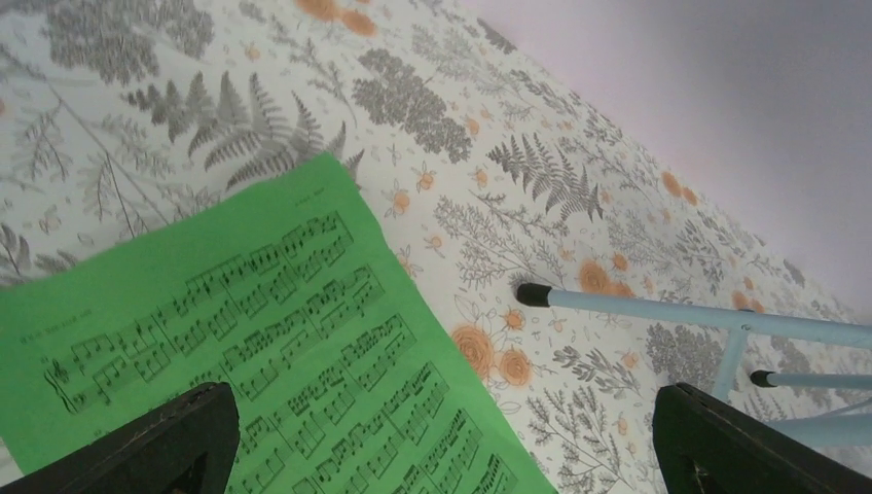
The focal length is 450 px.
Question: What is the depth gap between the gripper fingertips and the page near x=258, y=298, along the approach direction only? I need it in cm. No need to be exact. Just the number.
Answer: 15

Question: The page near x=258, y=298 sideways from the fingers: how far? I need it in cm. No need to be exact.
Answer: left 11

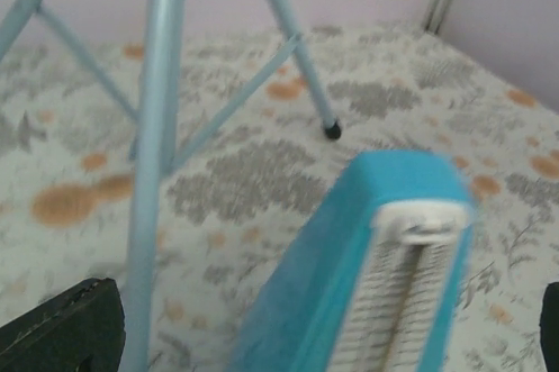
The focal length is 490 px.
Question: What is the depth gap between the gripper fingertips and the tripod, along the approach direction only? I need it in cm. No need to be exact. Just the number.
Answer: 14

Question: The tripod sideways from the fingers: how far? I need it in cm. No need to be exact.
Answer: left 9

